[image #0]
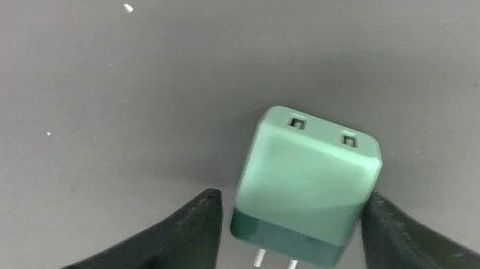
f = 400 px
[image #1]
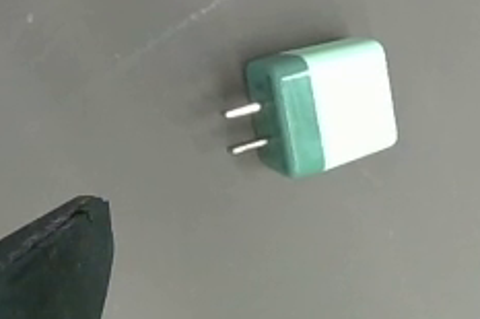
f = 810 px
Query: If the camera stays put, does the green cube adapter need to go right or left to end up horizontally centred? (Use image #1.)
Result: Left.
